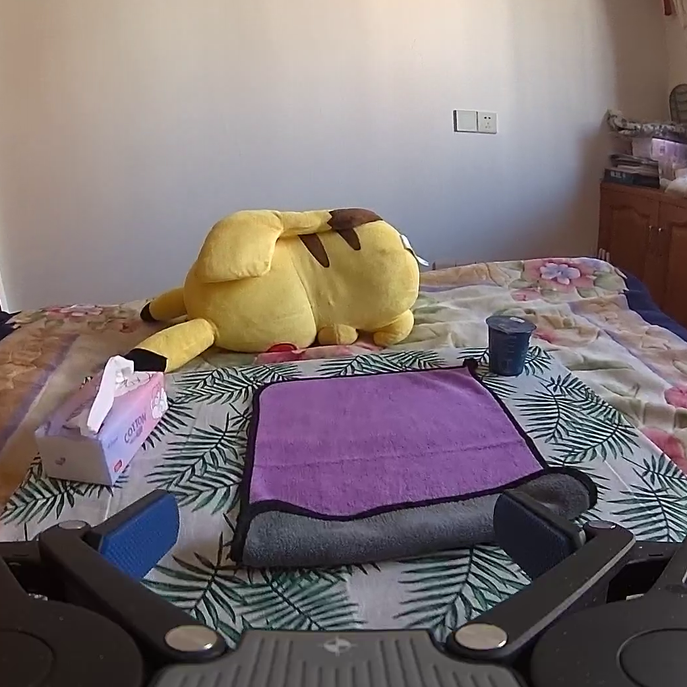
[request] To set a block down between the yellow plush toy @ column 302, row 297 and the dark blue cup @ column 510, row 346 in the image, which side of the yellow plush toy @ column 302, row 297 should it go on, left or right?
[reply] right
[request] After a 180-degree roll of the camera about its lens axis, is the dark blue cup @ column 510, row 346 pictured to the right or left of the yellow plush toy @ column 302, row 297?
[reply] left
